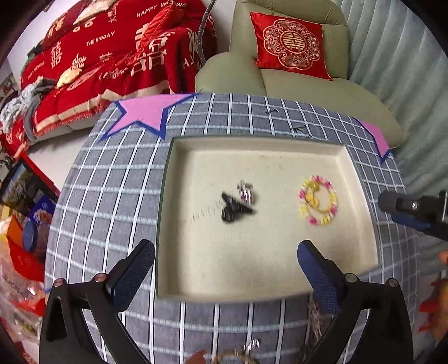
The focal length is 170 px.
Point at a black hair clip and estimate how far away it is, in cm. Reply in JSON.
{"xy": [234, 207], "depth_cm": 20.2}
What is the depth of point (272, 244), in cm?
19.8
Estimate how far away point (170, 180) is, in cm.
21.7
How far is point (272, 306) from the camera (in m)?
0.166
